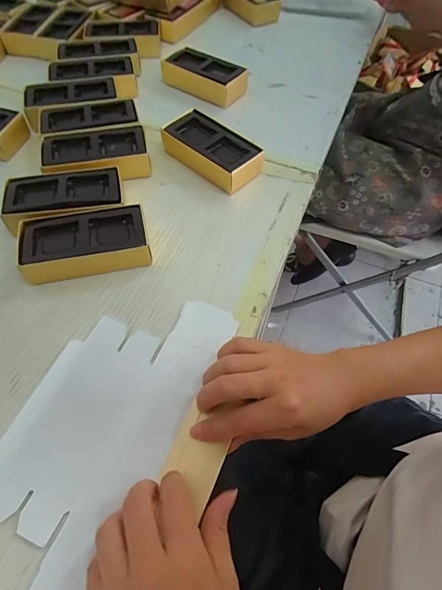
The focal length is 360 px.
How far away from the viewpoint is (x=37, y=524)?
0.238 meters

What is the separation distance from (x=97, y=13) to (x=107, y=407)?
64.4 centimetres

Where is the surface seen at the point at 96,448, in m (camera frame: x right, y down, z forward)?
(-0.091, 0.113, 0.266)

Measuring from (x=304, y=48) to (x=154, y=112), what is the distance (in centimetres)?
35.8

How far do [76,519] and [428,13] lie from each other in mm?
793

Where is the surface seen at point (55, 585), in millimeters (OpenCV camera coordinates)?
(-101, 177, 221)

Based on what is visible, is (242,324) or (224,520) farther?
(242,324)

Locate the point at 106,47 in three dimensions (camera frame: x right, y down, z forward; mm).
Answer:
(-168, -363, 530)

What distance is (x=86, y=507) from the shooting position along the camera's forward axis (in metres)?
0.245

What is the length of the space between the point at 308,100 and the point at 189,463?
0.501 meters

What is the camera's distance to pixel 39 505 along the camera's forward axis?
244mm

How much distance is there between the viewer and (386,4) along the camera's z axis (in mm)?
587

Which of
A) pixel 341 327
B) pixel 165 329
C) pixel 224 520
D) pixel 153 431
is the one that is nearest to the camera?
pixel 224 520

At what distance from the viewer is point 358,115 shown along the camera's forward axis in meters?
0.785

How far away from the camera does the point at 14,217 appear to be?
13.54 inches

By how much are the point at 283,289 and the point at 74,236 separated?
0.875m

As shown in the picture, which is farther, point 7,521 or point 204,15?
point 204,15

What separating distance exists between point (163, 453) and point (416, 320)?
1.115 metres

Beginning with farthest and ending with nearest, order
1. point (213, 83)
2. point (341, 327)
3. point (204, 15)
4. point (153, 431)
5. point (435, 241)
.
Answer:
point (341, 327) → point (435, 241) → point (204, 15) → point (213, 83) → point (153, 431)

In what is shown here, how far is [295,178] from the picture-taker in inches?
16.91

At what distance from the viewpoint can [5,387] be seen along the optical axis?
0.290 metres

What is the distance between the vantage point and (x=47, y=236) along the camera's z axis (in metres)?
0.338

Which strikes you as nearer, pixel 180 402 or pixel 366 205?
pixel 180 402
